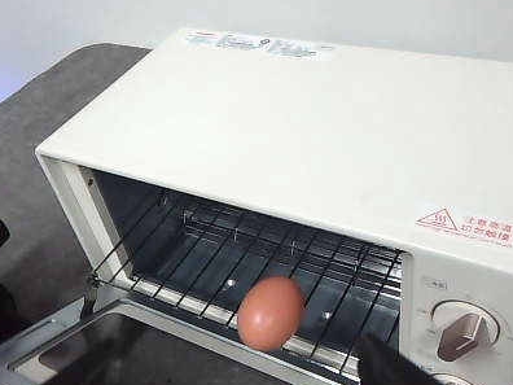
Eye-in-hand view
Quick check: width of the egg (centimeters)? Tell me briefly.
The width of the egg is 5.9 cm.
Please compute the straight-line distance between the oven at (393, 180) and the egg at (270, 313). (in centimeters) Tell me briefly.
From the oven at (393, 180) to the egg at (270, 313) it is 13.6 cm.
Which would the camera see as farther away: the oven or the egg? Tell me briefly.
Comparing the oven with the egg, the object at greater depth is the egg.
